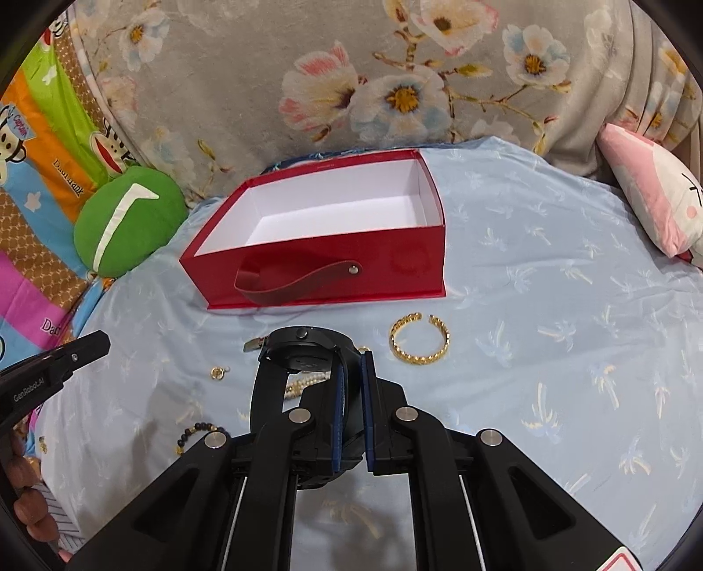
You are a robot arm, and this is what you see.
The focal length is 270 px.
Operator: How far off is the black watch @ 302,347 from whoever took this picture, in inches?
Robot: I'd estimate 4.7 in.
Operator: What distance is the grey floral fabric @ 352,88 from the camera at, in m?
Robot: Close to 0.437 m.
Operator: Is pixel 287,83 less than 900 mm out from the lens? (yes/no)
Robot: yes
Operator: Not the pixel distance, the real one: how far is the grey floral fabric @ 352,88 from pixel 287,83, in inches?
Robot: Around 5.3 in, point to point.
